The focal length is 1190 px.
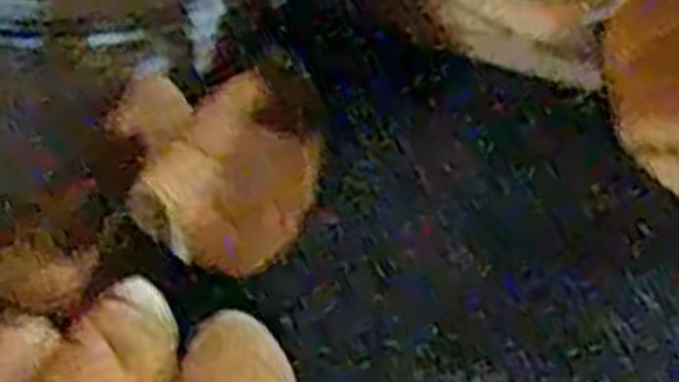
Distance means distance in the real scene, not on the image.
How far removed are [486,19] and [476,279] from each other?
16.1 centimetres

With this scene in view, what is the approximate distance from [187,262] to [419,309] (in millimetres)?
122

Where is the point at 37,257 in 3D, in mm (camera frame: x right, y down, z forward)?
(-157, 35, 609)

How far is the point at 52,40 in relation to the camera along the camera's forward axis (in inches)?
25.80

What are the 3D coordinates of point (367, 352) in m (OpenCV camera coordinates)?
(0.014, 0.081, 0.601)

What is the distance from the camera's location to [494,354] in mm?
613

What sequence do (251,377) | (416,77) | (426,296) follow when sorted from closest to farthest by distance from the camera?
(251,377)
(426,296)
(416,77)

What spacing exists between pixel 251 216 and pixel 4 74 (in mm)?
163

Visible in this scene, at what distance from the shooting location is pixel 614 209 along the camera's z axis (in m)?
0.66

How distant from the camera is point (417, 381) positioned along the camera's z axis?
0.60m

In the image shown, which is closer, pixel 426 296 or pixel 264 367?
pixel 264 367

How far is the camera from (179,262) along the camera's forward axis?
614 millimetres

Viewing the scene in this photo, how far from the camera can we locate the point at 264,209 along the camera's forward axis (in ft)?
2.04

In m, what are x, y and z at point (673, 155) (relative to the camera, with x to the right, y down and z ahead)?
(0.179, -0.019, 0.663)

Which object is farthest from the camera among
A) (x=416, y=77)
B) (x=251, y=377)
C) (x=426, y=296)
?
(x=416, y=77)

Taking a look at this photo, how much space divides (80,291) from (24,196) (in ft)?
0.20

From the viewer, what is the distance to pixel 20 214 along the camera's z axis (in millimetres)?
600

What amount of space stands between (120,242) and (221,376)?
93 millimetres

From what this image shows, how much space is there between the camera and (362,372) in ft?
1.95

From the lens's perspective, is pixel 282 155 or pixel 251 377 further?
pixel 282 155

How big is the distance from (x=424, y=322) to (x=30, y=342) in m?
0.20

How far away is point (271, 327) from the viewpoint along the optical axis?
0.60 meters

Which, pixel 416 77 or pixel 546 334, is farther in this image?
pixel 416 77
